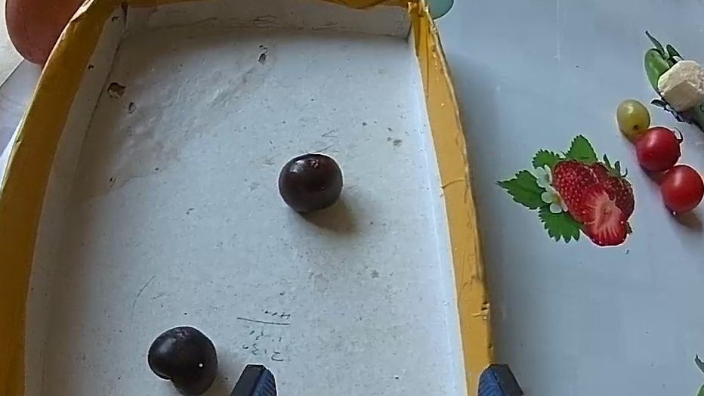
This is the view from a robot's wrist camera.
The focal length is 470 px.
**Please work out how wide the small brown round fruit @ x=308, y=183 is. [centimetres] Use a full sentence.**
A gripper closing on the small brown round fruit @ x=308, y=183 needs an opening of about 2.8 cm.

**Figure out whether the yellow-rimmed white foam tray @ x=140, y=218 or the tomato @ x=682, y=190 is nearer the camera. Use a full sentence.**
Looking at the tomato @ x=682, y=190 and the yellow-rimmed white foam tray @ x=140, y=218, the camera sits closer to the yellow-rimmed white foam tray.

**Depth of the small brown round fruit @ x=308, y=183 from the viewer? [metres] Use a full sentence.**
From where the picture was taken, the small brown round fruit @ x=308, y=183 is about 0.196 m away.

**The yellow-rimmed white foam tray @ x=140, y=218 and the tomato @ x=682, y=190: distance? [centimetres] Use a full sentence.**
The straight-line distance between the yellow-rimmed white foam tray @ x=140, y=218 and the tomato @ x=682, y=190 is 30.4 cm.

